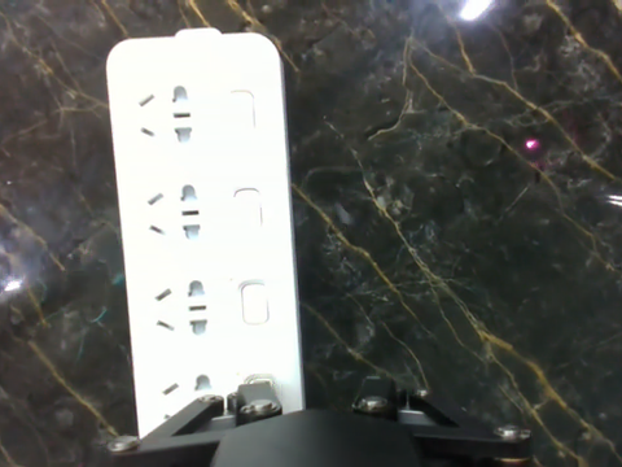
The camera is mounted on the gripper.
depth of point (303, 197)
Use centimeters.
27.3 centimeters

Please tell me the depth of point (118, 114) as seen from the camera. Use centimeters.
24.4 centimeters

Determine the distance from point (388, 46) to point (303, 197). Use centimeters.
7.9 centimeters

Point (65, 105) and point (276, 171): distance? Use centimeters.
10.5 centimeters

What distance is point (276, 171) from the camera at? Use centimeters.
24.7 centimeters

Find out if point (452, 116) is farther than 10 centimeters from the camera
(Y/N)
Y

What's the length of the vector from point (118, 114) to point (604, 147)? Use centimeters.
21.7 centimeters

